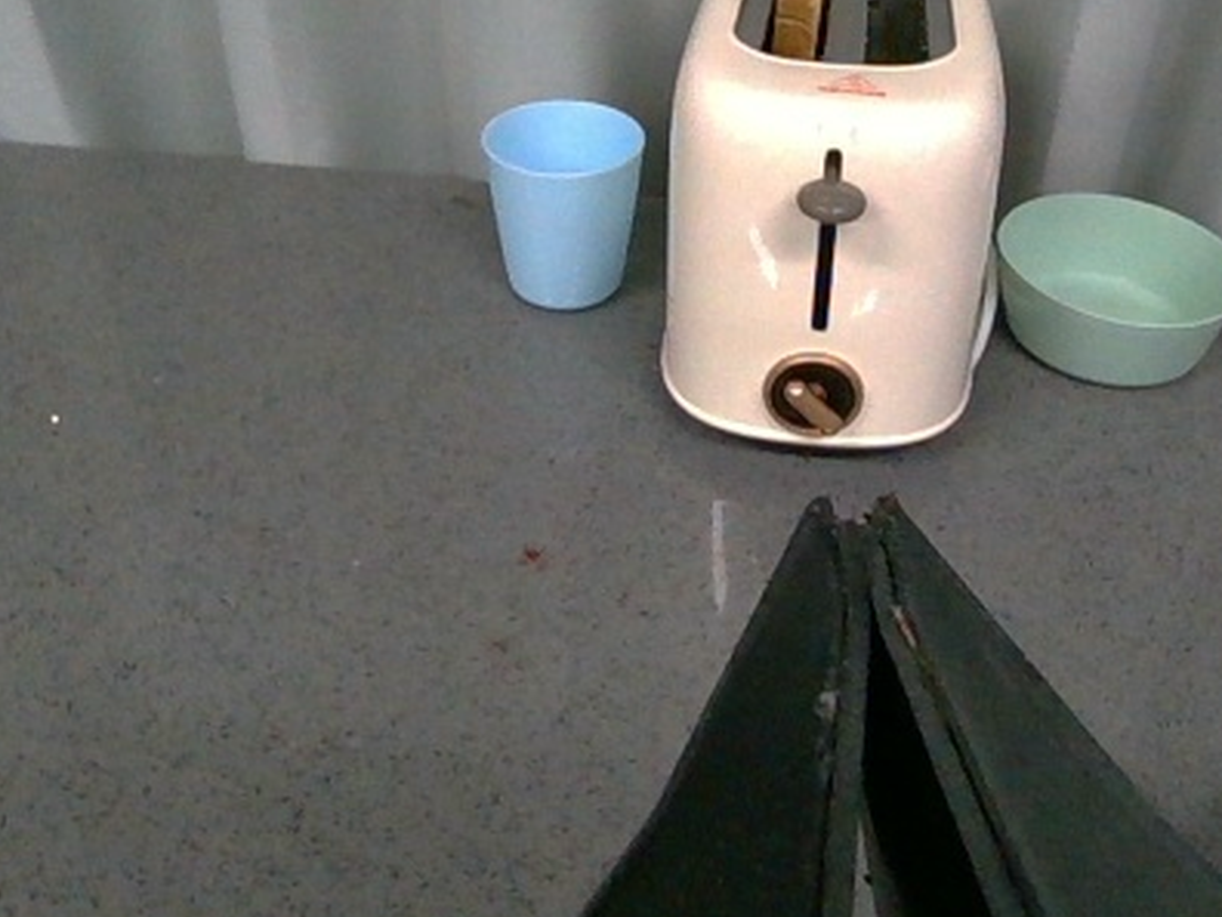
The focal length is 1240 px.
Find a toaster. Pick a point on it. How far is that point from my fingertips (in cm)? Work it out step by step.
Where the fingertips would meet: at (832, 543), depth ≈ 10.2 cm
Toaster: at (831, 171), depth ≈ 43.3 cm
Ahead = object depth − fingertip depth = 43.3 − 10.2 = 33.1 cm
Right of the fingertips ≈ 2.9 cm
Down from the fingertips ≈ -6.1 cm
Total distance = √(ahead² + right² + down²) = √(33.1² + 2.9² + (-6.1)²) = 33.8 cm
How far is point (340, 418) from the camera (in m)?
0.537
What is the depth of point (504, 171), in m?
0.564
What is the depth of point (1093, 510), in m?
0.505
